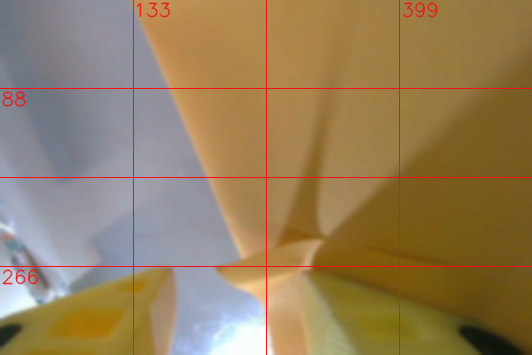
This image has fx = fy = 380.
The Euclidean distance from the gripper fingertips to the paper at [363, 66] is 6.2 cm.
